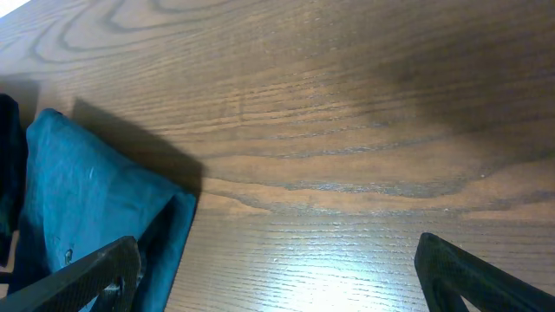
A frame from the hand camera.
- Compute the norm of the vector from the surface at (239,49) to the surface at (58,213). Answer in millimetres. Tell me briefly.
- approx 277 millimetres
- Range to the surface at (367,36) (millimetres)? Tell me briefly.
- Close to 217 millimetres.
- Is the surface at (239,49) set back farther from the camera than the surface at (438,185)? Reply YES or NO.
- YES
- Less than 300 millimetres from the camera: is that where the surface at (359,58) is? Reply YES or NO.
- YES
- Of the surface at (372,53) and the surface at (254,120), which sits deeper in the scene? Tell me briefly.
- the surface at (254,120)
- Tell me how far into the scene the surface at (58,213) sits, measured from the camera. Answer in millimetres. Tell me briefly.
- Roughly 320 millimetres.
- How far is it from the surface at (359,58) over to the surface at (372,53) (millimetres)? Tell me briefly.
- ~10 millimetres
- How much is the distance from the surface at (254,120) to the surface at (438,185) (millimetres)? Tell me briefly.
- Just about 154 millimetres.
